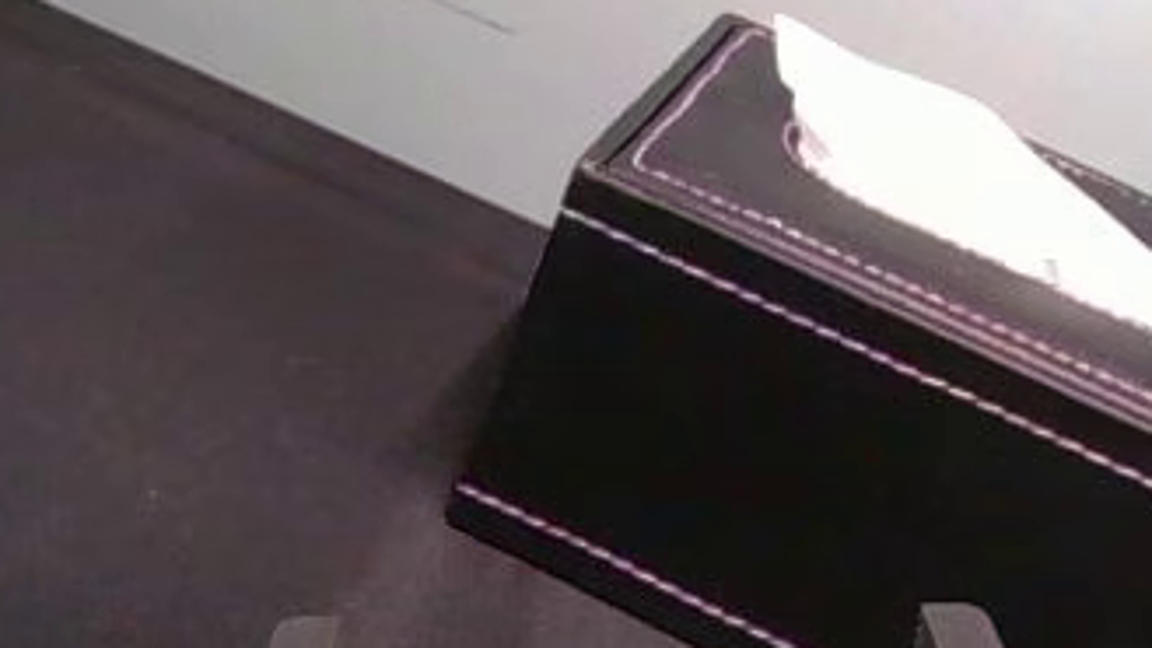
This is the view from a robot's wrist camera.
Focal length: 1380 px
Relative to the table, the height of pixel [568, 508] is 0.019 metres.
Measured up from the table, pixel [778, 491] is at 0.048 metres.
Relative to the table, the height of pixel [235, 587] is 0.000 metres.
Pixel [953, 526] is 0.059 metres above the table.
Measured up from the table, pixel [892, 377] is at 0.083 metres.
